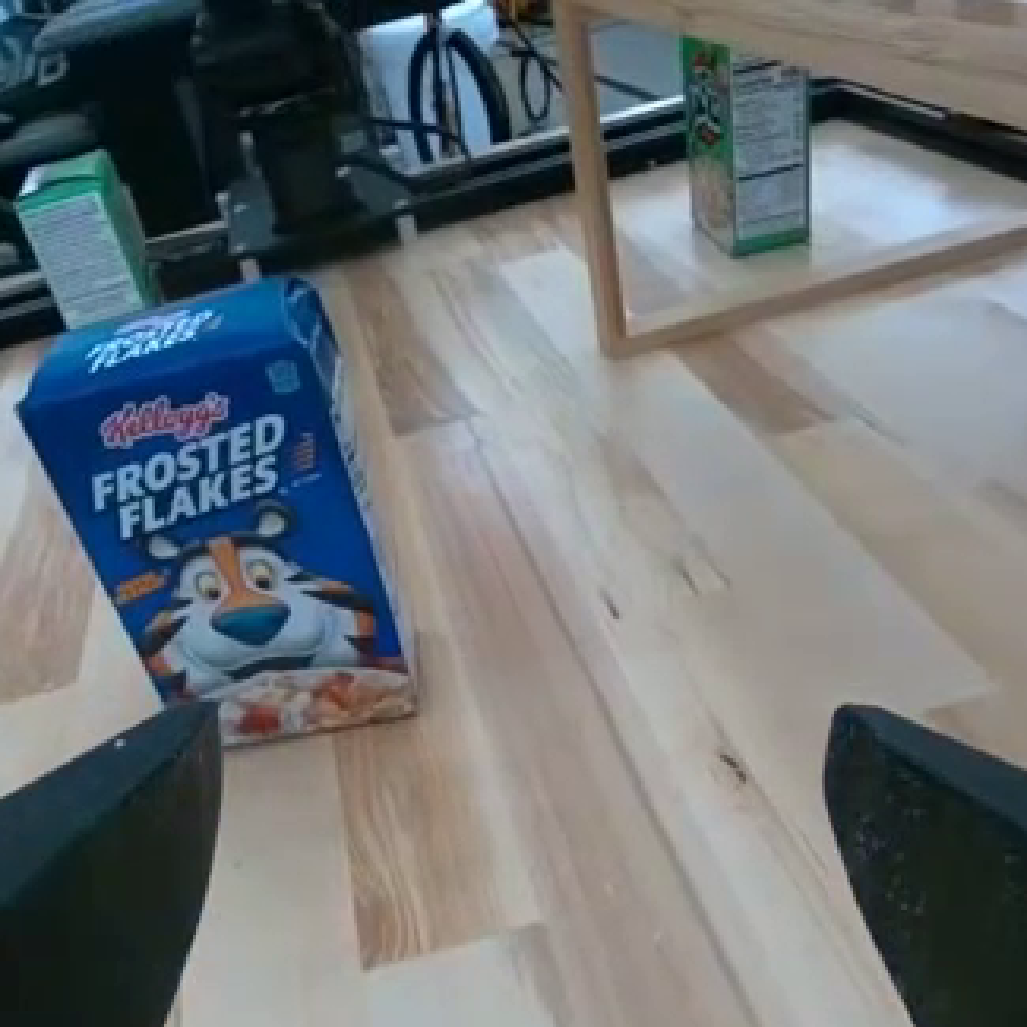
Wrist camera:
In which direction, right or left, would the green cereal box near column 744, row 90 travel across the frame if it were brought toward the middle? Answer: left
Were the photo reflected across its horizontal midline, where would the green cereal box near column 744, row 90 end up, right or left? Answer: right
